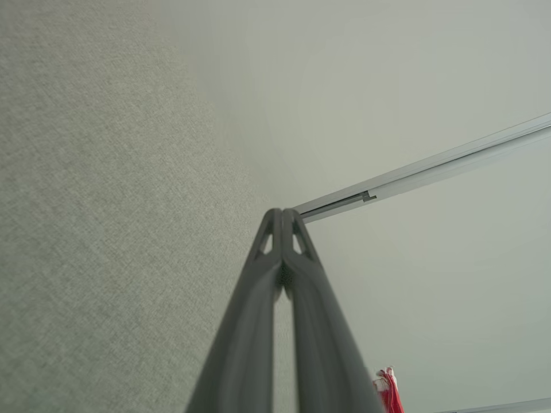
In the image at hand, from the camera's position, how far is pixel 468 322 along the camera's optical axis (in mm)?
725

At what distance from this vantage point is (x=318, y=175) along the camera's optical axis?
723 millimetres

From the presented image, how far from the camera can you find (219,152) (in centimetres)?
34.1

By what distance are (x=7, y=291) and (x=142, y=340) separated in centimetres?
7.5

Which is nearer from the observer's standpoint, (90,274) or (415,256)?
(90,274)

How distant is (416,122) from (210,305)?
581mm

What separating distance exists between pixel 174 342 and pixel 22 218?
115 millimetres

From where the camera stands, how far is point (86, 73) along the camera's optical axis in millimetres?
205

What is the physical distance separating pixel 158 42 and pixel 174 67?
1.18 inches

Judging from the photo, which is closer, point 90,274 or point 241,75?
point 90,274

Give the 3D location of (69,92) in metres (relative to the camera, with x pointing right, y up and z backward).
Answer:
(-0.137, 0.076, -0.187)

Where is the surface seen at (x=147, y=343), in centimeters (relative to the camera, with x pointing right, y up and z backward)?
(-7.8, -8.4, -17.6)

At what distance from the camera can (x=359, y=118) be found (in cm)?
61.8

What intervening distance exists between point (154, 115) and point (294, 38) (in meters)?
0.439

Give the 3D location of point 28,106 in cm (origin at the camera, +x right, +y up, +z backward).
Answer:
(-14.1, 5.8, -16.0)

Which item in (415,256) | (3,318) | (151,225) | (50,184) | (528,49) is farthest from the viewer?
(415,256)

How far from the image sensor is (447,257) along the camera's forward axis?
2.215ft

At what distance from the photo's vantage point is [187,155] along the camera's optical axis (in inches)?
10.94

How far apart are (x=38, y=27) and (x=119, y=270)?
0.172m

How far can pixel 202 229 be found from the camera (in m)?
0.257

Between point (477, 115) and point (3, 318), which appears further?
point (477, 115)

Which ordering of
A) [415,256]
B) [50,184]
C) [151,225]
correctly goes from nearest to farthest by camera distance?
[50,184], [151,225], [415,256]

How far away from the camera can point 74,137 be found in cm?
17.9
